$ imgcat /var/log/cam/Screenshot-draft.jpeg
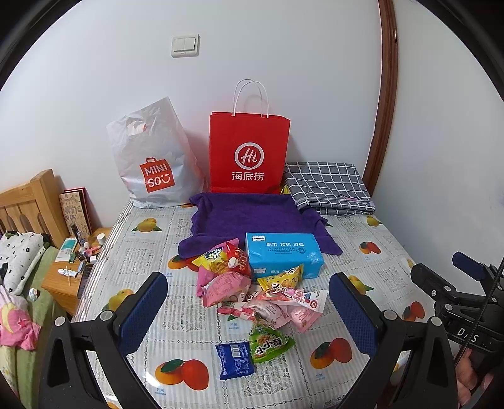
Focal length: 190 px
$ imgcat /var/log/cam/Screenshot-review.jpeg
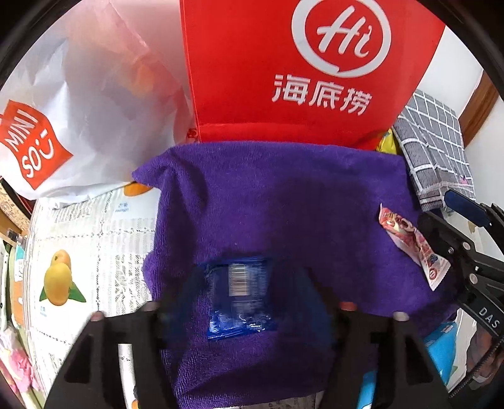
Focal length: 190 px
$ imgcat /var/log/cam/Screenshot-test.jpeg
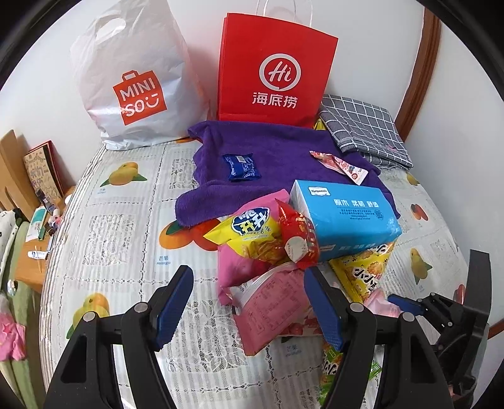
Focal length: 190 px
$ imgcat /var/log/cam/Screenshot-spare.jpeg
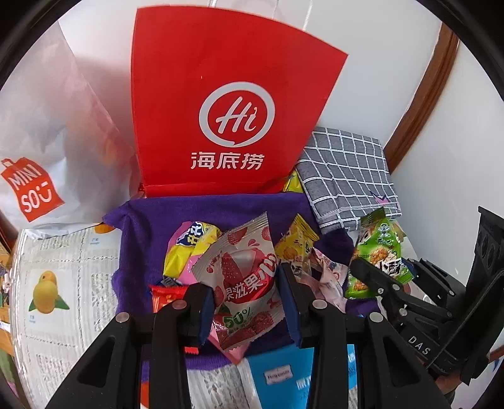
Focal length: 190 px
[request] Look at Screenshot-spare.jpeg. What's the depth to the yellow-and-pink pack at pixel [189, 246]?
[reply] Roughly 19.0 cm
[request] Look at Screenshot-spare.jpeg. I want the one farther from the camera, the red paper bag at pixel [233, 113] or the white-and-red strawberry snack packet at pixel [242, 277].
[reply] The red paper bag
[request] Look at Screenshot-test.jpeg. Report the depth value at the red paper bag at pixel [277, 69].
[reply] Roughly 28.8 cm
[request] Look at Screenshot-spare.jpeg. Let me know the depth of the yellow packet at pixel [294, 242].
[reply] Roughly 21.7 cm
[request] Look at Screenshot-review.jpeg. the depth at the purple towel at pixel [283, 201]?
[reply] Roughly 18.2 cm
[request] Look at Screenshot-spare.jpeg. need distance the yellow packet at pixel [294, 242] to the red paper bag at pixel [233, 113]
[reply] Roughly 15.9 cm
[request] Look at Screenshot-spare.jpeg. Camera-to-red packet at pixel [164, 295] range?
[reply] Roughly 16.5 cm
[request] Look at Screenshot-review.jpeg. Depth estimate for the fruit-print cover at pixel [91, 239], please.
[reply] Roughly 15.3 cm
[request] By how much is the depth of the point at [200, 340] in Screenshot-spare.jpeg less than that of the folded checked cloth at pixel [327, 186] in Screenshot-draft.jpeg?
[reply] 59.0 cm
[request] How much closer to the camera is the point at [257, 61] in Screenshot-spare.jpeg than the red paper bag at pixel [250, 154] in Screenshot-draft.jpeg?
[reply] 39.5 cm
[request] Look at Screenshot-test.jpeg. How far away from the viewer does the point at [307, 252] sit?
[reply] Roughly 15.6 cm
